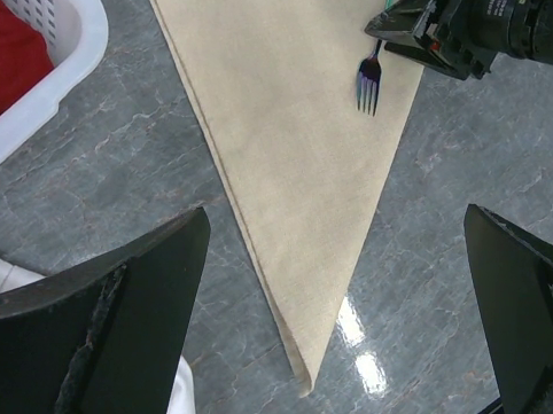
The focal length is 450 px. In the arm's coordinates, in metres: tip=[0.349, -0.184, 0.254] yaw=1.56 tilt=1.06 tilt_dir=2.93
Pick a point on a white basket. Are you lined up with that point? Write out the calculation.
White basket: pixel (47, 12)
Spot straight below the gripper: (239, 223)
Offset right in the image ≈ -0.133 m
Offset up in the image ≈ 0.132 m
Image right, in the arm's axes = (cos(yaw), sin(yaw)) = (cos(1.56), sin(1.56)) = (0.011, 1.000)
Image up, in the arm's axes = (-sin(yaw), cos(yaw)) = (-1.000, 0.011)
Move = offset right × image right + offset up × image up = -0.133 × (0.011, 1.000) + 0.132 × (-1.000, 0.011) = (-0.133, -0.132) m
Goal = tip + move = (0.349, -0.184) + (-0.133, -0.132) = (0.216, -0.316) m
Length of the move = √((-0.133)² + (-0.132)²) = 0.187 m
Lined up (within 0.02 m)? 0.187 ≥ 0.02, so no
